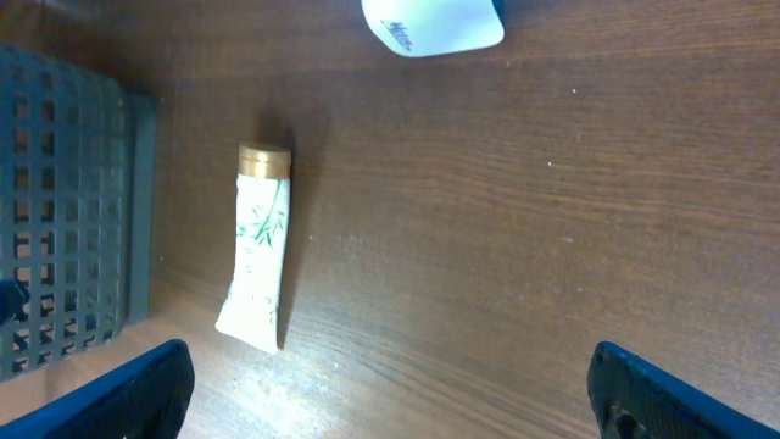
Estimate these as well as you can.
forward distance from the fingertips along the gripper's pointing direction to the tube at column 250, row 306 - 24.7 cm.
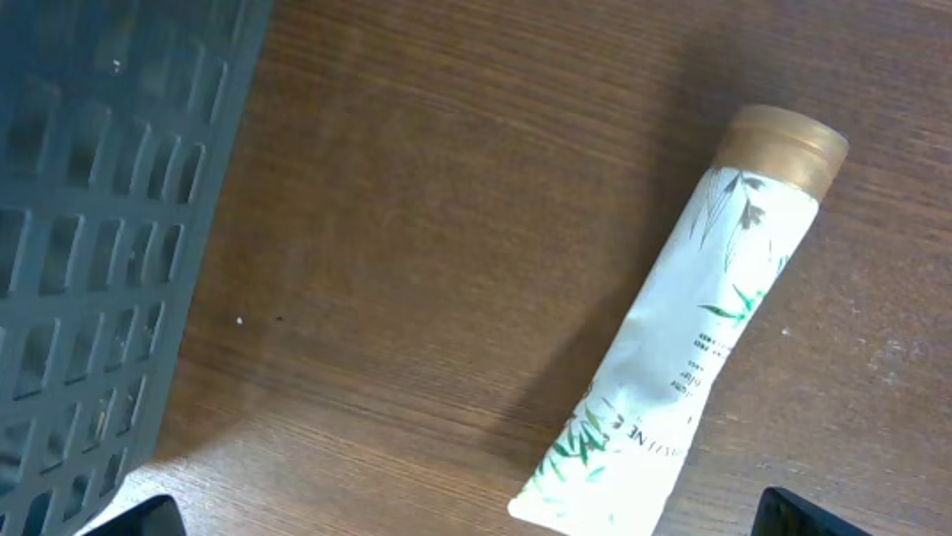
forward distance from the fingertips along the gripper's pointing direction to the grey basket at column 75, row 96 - 11.4 cm.
